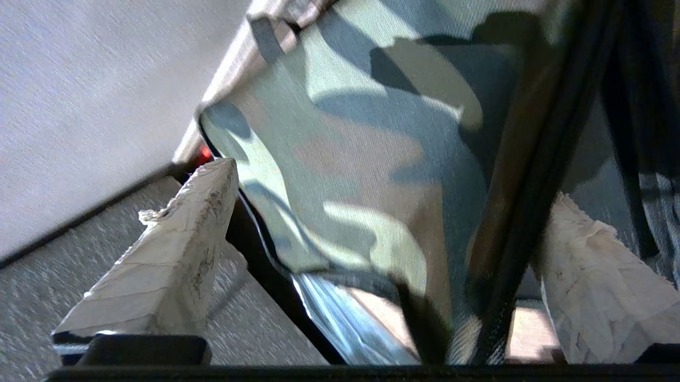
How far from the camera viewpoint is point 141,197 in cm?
60.3

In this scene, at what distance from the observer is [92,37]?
0.22 meters

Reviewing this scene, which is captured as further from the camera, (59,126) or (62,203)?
(62,203)

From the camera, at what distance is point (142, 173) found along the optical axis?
0.57 meters

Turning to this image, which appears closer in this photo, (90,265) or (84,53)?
(84,53)

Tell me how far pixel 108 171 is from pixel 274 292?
39.3 cm

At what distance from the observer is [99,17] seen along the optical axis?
210mm

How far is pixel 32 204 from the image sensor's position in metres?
0.38

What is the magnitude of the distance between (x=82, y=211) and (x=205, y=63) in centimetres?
34.4

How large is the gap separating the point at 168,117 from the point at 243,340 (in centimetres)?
43.5

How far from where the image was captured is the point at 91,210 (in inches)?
21.77

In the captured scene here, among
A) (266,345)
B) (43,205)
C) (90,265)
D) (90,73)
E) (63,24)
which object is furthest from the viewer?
(266,345)

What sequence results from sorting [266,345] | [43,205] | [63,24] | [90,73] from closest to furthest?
[63,24] → [90,73] → [43,205] → [266,345]

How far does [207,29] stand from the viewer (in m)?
0.31

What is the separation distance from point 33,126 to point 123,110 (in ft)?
0.28

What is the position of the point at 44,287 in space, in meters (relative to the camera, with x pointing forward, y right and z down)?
(0.493, -0.427, 0.138)

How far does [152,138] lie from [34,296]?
283 millimetres

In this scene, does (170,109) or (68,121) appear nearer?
(68,121)

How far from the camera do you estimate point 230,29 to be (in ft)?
1.11

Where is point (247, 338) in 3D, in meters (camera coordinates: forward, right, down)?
(0.657, -0.181, 0.280)

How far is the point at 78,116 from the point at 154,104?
8.9 centimetres

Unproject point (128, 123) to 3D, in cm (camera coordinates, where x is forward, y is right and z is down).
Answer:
(37.3, -23.2, -7.4)

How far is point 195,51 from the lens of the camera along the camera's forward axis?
331mm
